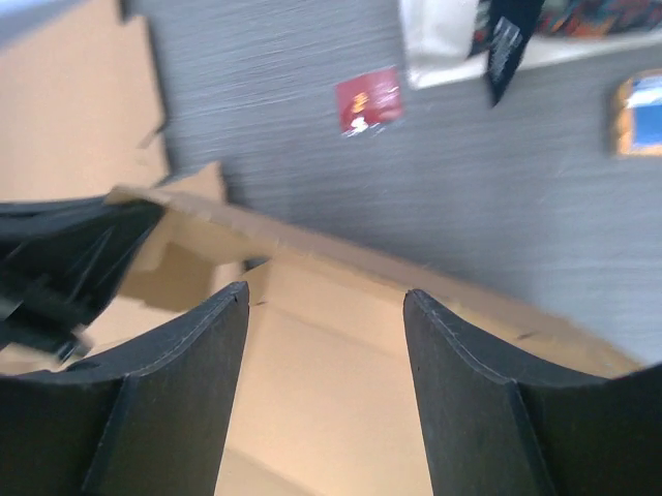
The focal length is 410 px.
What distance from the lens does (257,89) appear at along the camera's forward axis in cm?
49.2

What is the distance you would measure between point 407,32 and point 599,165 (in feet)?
0.764

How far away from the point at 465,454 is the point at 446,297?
0.501 feet

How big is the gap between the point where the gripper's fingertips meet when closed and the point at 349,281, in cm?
29.6

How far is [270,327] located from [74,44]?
0.497 meters

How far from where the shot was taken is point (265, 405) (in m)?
0.471

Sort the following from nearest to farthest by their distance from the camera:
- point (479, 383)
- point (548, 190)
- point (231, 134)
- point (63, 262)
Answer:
point (479, 383)
point (63, 262)
point (548, 190)
point (231, 134)

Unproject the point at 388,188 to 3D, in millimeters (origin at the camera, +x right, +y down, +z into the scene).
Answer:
(61, -64, 440)

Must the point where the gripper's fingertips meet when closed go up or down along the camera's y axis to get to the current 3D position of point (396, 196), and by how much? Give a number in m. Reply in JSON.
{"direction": "up", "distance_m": 0.073}

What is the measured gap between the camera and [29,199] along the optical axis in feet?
1.941

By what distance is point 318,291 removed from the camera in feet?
1.499

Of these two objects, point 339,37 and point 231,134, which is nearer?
point 339,37

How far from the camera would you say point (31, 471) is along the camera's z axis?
0.049 metres

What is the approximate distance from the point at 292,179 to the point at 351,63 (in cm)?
14.7

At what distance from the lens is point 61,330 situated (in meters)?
0.217

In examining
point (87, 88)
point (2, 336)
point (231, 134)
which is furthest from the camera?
point (87, 88)

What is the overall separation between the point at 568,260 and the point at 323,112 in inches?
11.88

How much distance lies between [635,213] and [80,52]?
0.716m

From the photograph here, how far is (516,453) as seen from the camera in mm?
63

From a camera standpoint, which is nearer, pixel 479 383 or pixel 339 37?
pixel 479 383

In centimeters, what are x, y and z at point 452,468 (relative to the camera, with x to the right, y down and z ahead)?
(2.8, 5.1, 9.3)

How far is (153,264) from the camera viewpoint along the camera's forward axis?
0.315 meters

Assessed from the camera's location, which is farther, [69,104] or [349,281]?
[69,104]

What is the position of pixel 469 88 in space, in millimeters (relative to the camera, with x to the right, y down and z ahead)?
(142, -166, 419)

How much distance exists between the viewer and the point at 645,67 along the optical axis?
37.3 centimetres

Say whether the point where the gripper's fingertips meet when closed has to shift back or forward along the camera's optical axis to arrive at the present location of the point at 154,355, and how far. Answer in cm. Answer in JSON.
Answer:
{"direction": "back", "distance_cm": 6.8}

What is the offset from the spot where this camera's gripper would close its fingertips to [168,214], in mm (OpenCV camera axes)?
(-107, -40, 120)
